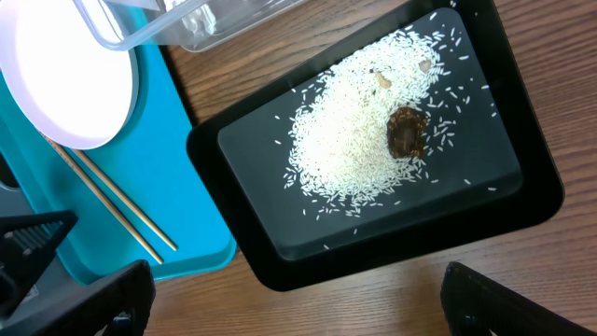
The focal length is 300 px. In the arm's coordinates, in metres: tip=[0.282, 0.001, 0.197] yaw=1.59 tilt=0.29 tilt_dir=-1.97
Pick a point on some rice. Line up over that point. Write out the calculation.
Rice: pixel (355, 150)
Where the gripper would land: (354, 141)
Error right in the image ≈ 0.001 m
Error up in the image ≈ -0.009 m
Image right, in the arm's axes = (cos(yaw), sin(yaw)) = (cos(1.59), sin(1.59)) = (-0.019, 1.000)
Image up, in the arm's axes = (-sin(yaw), cos(yaw)) = (-1.000, -0.019)
Move = error right · image right + error up · image up = 0.001 · (-0.019, 1.000) + (-0.009) · (-1.000, -0.019) = (0.009, 0.001) m
Target = tip + move = (0.282, 0.001) + (0.009, 0.001) = (0.291, 0.002) m
Length of the move = √(0.009² + 0.001²) = 0.009 m
Lined up to begin with (within 0.02 m)? 0.009 < 0.02, so yes
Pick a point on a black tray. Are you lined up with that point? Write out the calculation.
Black tray: pixel (271, 229)
Where the gripper would land: (354, 141)
Error right in the image ≈ -0.083 m
Error up in the image ≈ -0.104 m
Image right, in the arm's axes = (cos(yaw), sin(yaw)) = (cos(1.59), sin(1.59)) = (-0.019, 1.000)
Image up, in the arm's axes = (-sin(yaw), cos(yaw)) = (-1.000, -0.019)
Move = error right · image right + error up · image up = -0.083 · (-0.019, 1.000) + (-0.104) · (-1.000, -0.019) = (0.106, -0.081) m
Target = tip + move = (0.282, 0.001) + (0.106, -0.081) = (0.388, -0.080) m
Length of the move = √(0.106² + (-0.081)²) = 0.133 m
Lined up (within 0.02 m)? 0.133 ≥ 0.02, so no
